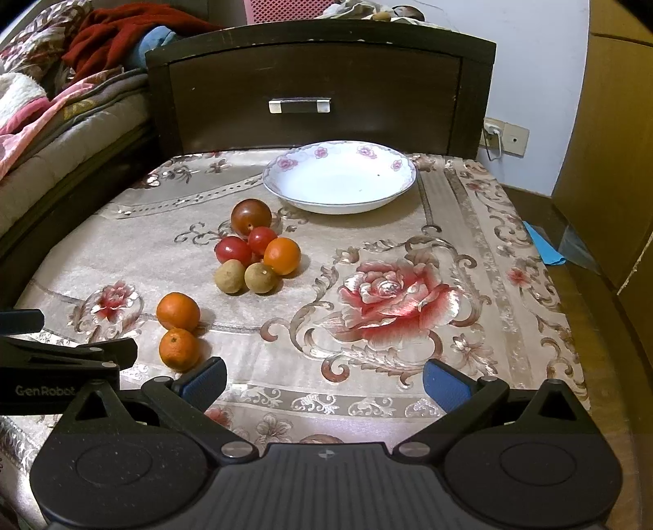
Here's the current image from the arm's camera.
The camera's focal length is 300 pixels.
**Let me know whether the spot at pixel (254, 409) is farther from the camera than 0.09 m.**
Yes

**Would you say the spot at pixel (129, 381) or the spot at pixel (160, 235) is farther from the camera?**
spot at pixel (160, 235)

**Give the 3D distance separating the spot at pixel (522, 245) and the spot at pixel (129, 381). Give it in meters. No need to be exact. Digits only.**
0.39

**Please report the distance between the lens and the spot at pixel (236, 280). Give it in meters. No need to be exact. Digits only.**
0.24

